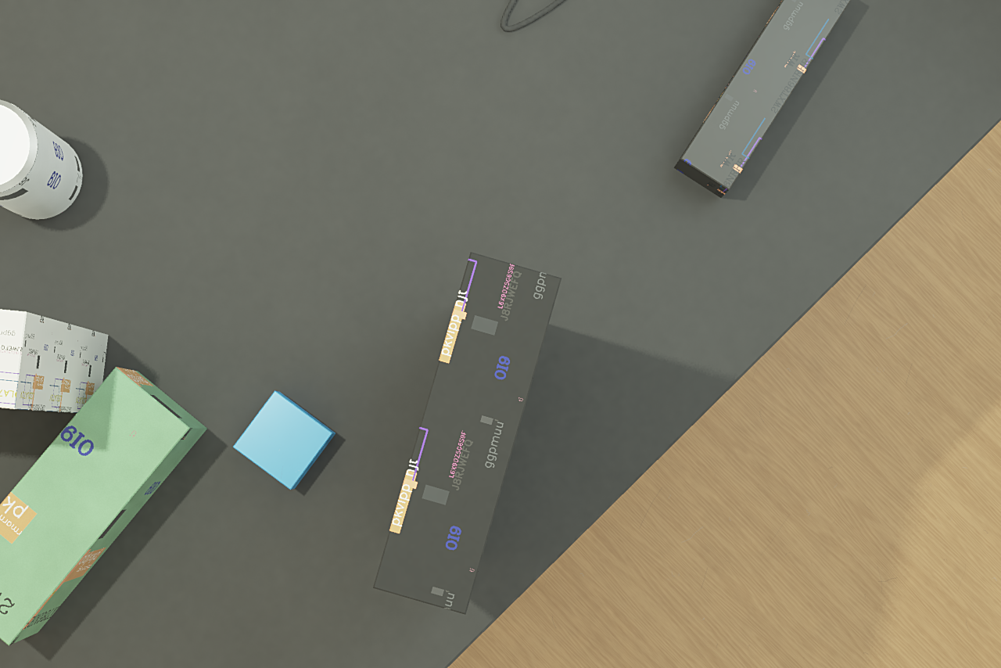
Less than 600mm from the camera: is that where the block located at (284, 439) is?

No

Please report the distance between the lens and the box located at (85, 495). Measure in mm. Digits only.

1010

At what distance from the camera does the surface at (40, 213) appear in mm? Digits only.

1067

